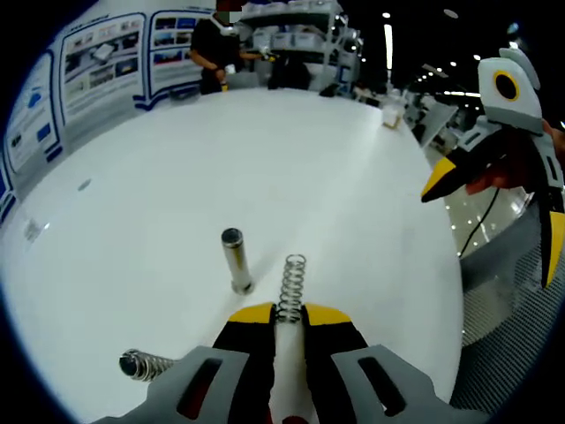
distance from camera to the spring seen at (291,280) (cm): 13.5
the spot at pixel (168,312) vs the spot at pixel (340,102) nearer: spot at pixel (168,312)
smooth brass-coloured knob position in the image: No smooth brass-coloured knob in this image
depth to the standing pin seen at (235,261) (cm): 9.7
